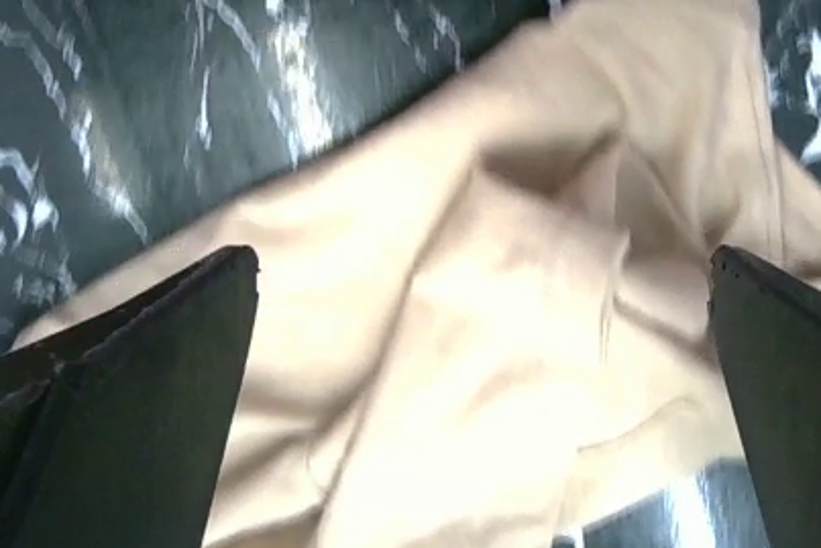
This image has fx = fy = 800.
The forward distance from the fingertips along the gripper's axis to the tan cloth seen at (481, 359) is 0.06 metres.
